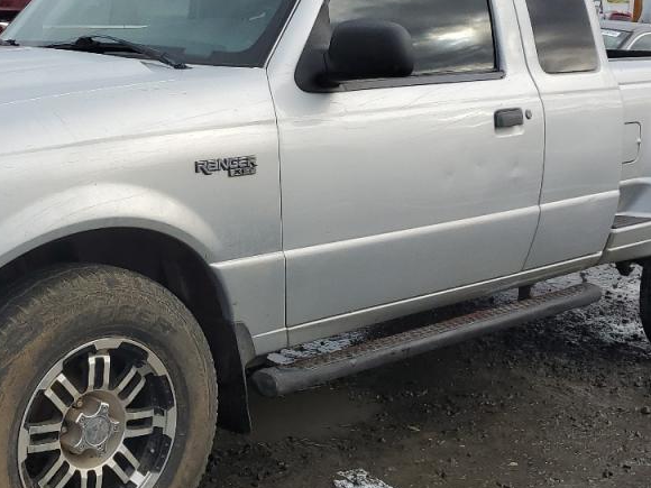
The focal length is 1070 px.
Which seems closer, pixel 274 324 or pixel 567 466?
pixel 274 324

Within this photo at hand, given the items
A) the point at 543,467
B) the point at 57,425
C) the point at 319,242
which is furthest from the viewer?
the point at 543,467

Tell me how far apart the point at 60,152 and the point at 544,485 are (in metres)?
2.25

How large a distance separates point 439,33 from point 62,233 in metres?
1.79

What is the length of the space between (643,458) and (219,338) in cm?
196

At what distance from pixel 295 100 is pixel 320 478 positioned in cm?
139

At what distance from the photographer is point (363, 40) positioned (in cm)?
321

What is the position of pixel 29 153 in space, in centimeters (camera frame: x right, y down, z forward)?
(-76, -23, 270)

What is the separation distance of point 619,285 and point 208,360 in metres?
4.69

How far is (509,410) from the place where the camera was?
4754 millimetres

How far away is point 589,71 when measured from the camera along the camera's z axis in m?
4.56

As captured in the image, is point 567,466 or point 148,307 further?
point 567,466

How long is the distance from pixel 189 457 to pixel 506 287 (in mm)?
1746

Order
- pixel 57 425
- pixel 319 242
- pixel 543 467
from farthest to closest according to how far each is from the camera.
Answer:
pixel 543 467 → pixel 319 242 → pixel 57 425

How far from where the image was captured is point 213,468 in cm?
384

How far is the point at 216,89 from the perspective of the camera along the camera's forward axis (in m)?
3.16

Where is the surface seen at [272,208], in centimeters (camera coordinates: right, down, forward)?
(-16, -11, 325)

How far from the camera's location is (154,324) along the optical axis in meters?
2.97

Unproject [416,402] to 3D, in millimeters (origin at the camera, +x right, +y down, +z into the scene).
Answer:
(392, 689, 4733)

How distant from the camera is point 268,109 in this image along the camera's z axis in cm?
325

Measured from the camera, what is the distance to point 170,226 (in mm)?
2986

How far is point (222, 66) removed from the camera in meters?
3.33
